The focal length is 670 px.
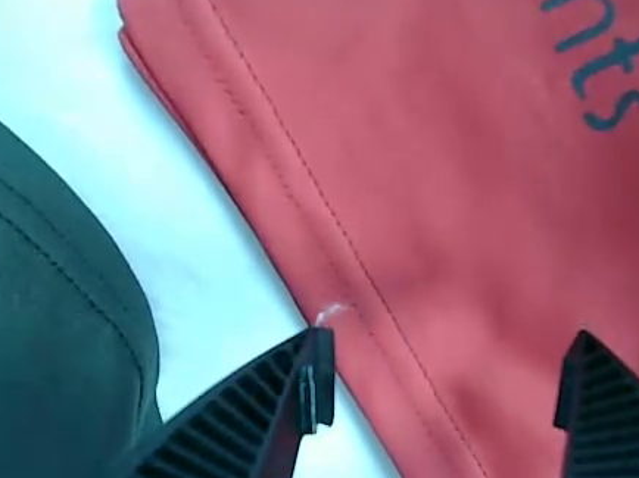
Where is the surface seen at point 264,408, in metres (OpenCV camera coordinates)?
(-0.009, 0.028, 0.109)

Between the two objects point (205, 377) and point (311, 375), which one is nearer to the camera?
point (311, 375)

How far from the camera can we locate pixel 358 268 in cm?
14.9

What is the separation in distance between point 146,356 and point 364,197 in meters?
0.06

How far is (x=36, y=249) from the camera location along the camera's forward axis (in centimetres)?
13.7

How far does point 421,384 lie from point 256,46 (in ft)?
0.28

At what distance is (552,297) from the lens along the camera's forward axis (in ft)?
0.49

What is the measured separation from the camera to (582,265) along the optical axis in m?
0.15

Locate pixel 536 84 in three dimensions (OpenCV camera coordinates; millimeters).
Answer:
(45, -32, 137)

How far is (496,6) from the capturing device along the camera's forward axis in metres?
0.13

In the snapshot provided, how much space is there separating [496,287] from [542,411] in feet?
0.11

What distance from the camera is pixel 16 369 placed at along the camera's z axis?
133 mm

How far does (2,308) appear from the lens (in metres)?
0.13

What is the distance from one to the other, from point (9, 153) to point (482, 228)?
0.330 ft

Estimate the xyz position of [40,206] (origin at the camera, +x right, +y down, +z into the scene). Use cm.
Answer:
(-5.7, -0.7, 14.0)

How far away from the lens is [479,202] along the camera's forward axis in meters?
0.15

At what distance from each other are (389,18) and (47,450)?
109 mm

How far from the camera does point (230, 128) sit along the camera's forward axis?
0.14 m
